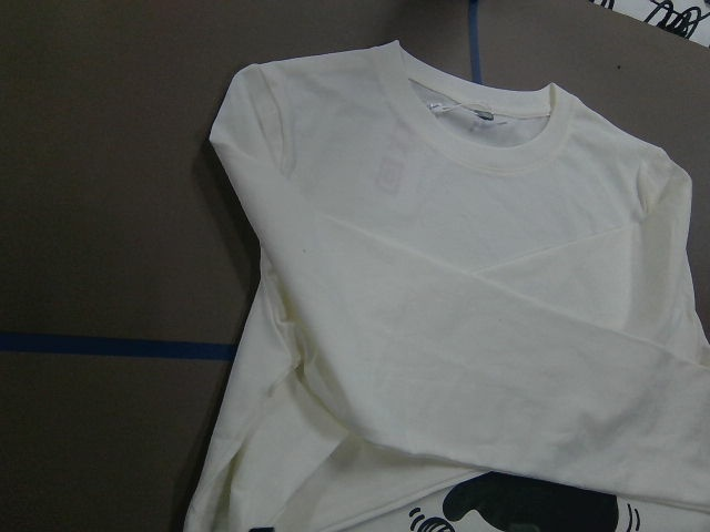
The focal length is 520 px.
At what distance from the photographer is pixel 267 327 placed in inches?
12.85

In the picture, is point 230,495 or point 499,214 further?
point 499,214

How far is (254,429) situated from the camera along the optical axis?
0.30 meters

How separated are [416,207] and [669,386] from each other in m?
0.27

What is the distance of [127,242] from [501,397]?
277 mm

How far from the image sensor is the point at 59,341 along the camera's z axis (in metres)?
0.29

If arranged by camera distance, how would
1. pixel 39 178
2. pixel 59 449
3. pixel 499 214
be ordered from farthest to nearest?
1. pixel 499 214
2. pixel 39 178
3. pixel 59 449

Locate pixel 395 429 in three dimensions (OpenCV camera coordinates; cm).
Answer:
(2.6, 10.5, 33.7)

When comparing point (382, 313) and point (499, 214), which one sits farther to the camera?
point (499, 214)

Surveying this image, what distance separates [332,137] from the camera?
390mm

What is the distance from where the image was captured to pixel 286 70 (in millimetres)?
391

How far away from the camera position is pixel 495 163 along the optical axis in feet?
1.45

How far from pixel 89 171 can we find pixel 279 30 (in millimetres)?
182

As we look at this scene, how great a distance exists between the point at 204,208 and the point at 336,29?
196 mm

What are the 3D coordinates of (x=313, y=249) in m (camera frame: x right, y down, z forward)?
(-0.029, -0.013, 0.352)

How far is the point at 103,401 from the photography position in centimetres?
28.5

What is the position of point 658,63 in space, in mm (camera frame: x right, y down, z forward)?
(341, -231, 578)

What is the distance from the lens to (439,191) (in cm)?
41.3

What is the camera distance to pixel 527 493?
36.4cm

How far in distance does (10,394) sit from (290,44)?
0.30 meters

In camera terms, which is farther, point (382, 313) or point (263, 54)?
point (263, 54)

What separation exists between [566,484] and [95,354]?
33.2 cm

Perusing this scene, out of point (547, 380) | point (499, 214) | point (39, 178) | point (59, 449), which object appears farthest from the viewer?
point (499, 214)
